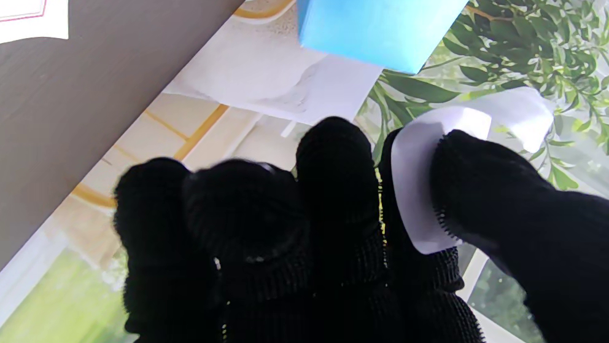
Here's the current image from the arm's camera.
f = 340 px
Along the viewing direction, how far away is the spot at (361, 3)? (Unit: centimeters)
About 12.3cm.

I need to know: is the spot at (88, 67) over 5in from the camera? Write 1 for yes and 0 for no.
1

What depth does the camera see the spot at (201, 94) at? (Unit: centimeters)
About 43.0cm.

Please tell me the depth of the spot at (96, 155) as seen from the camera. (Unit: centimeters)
About 39.6cm.

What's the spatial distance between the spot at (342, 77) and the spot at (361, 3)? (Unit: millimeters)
About 325mm.

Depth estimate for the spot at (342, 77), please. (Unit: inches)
About 17.3in.

